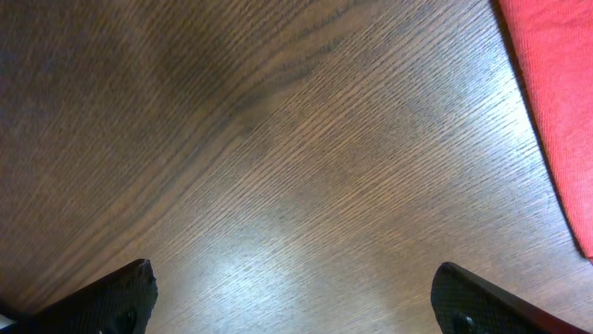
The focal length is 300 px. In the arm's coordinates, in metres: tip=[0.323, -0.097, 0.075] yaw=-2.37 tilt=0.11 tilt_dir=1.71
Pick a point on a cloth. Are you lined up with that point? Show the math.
Cloth: pixel (550, 23)
Spot straight below the gripper: (304, 153)
Gap right in the image ≈ 0.102 m
Gap up in the image ≈ 0.067 m
Image right, in the arm's axes = (cos(yaw), sin(yaw)) = (cos(-2.37), sin(-2.37)) = (-0.717, -0.697)
Image up, in the arm's axes = (-sin(yaw), cos(yaw)) = (0.697, -0.717)
Move = gap right × image right + gap up × image up = 0.102 × (-0.717, -0.697) + 0.067 × (0.697, -0.717) = (-0.026, -0.119) m
Goal = tip + move = (0.323, -0.097) + (-0.026, -0.119) = (0.297, -0.216) m
Length of the move = √((-0.026)² + (-0.119)²) = 0.122 m
Lined up (within 0.02 m)? 0.122 ≥ 0.02, so no
